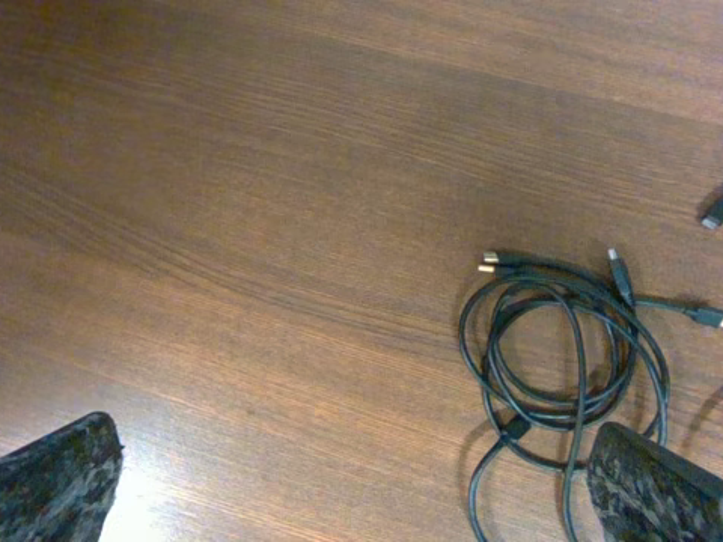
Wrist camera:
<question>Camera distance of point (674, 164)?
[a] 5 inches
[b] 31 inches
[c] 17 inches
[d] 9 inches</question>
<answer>c</answer>
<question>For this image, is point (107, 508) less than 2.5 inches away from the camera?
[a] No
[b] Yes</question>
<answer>a</answer>
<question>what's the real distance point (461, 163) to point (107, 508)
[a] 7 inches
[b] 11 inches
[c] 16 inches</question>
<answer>c</answer>
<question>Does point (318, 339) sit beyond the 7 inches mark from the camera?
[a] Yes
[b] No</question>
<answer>a</answer>
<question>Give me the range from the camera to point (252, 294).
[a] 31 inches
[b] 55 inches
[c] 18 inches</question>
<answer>c</answer>
